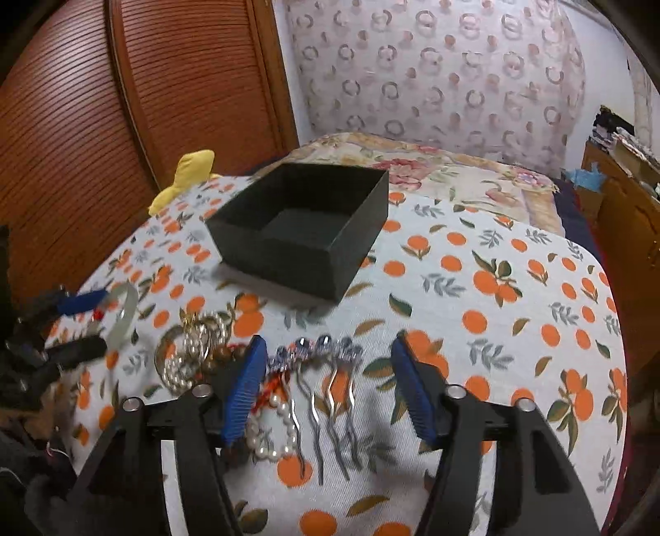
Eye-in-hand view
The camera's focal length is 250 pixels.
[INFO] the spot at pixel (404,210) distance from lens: 273 mm.
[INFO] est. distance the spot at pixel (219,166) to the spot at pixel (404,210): 964 mm.
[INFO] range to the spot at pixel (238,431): 70 mm.
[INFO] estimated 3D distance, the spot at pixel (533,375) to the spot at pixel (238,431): 186 mm.
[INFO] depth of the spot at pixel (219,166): 950 mm.
